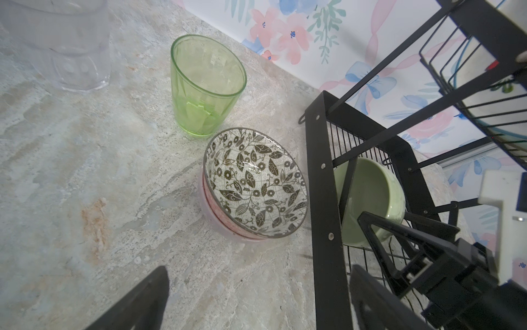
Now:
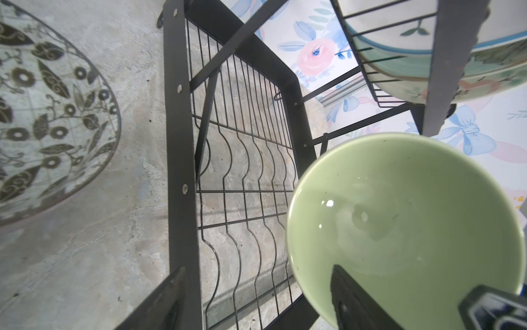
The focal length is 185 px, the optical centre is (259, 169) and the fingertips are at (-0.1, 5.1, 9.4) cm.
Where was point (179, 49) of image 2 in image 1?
[323, 141]
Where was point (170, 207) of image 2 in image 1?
[314, 248]
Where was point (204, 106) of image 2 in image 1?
[345, 179]
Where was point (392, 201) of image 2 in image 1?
out of view
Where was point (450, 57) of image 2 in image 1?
out of view
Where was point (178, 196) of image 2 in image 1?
[322, 241]
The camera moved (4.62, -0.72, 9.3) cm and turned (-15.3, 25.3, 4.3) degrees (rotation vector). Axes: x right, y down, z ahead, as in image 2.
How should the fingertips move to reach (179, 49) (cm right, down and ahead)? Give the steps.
In image 1: (323, 141)
Lens distortion: small
Corrected for the turn = (323, 141) rotated by (15.3, -25.3, -4.3) degrees = (236, 87)
Disparity in x = 236 - 179 = 57 px
Pixels from centre = 236 - 259 = -23 px
Depth = (focal length * move right - pixels from centre * move ahead) / disparity = (185 * 4.62 - (-23) * 9.3) / 57 = (854.7 - (-213.9)) / 57 = 1068.6 / 57 = 18.7 cm
Right of the camera: about -8.1 cm
Down from the camera: about -11.3 cm
From the fingertips = (right, down, depth) - fingertips = (-8.1, -11.3, 18.7) - (-0.1, 5.1, 9.4) = (-8.0, -16.4, 9.3) cm
Between the fingers? no
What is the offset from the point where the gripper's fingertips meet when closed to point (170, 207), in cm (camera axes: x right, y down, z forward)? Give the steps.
In image 1: (314, 248)
Lens distortion: small
Corrected for the turn = (314, 248) rotated by (15.3, -25.3, -4.3) degrees = (233, 191)
Disparity in x = 233 - 170 = 63 px
Pixels from centre = 233 - 259 = -26 px
Depth = (focal length * move right - pixels from centre * move ahead) / disparity = (185 * 4.62 - (-26) * 9.3) / 63 = (854.7 - (-241.8)) / 63 = 1096.5 / 63 = 17.4 cm
Right of the camera: about -8.4 cm
Down from the camera: about 3.3 cm
From the fingertips = (right, down, depth) - fingertips = (-8.4, 3.3, 17.4) - (-0.1, 5.1, 9.4) = (-8.3, -1.8, 8.0) cm
Between the fingers? no
